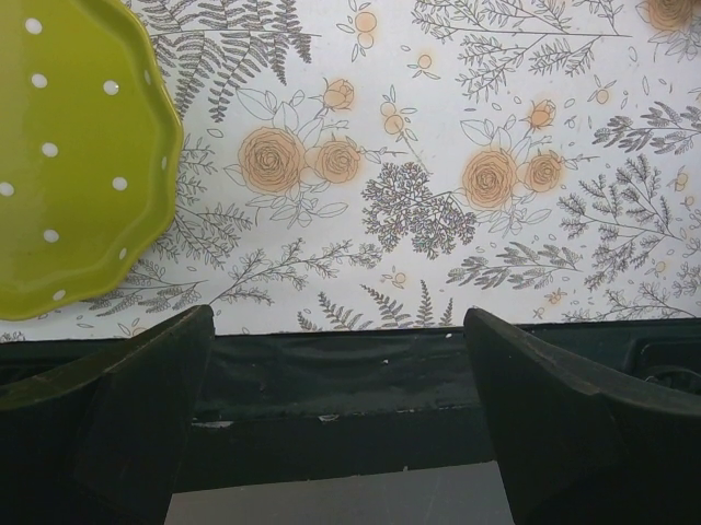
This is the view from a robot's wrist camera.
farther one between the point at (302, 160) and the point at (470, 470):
The point at (470, 470)
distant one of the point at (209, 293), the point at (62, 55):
The point at (209, 293)
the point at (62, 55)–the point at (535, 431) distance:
10.5 in
